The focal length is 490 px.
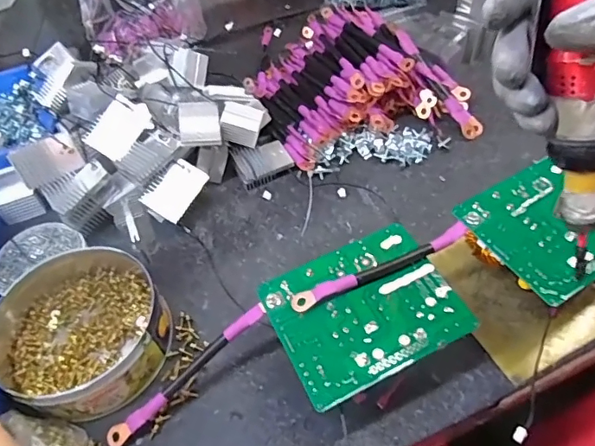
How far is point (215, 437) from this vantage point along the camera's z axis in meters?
0.421

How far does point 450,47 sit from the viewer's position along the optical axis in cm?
65.5

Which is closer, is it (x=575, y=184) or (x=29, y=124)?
(x=575, y=184)

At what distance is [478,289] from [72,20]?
827mm

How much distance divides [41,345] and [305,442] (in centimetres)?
27.4

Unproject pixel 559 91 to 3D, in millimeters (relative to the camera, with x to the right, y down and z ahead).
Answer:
(138, -69, 256)

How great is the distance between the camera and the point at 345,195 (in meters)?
0.577

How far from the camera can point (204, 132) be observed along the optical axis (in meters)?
0.554

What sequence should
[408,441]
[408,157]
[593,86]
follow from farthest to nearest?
[408,157]
[408,441]
[593,86]

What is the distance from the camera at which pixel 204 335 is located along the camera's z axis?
47.8 cm

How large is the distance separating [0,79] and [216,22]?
0.328m

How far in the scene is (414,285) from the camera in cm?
42.2

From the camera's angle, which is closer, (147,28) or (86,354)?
(86,354)

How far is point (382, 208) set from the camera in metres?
0.560

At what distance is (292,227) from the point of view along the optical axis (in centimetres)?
55.6

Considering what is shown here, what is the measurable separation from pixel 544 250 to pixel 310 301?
0.689ft

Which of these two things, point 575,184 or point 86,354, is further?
point 86,354

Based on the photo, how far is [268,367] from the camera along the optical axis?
456 millimetres

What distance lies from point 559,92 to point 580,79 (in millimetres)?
13

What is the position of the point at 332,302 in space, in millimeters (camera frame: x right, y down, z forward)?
(30, 68, 417)

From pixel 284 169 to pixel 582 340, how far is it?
1.182ft

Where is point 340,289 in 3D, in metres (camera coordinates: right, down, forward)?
(0.037, 0.057, 0.416)

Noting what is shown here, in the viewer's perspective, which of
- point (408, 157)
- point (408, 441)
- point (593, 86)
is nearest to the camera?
point (593, 86)
